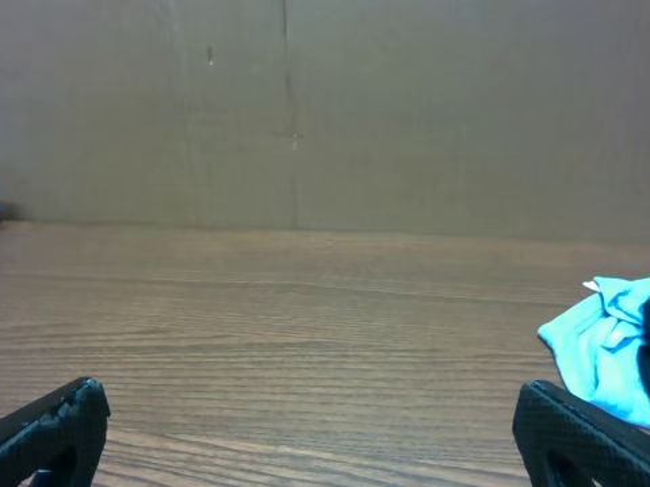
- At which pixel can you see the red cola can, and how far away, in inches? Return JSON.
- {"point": null, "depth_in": null}
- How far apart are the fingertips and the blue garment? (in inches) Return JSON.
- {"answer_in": 15.8}
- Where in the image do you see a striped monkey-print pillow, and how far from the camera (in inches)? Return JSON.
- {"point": null, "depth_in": null}
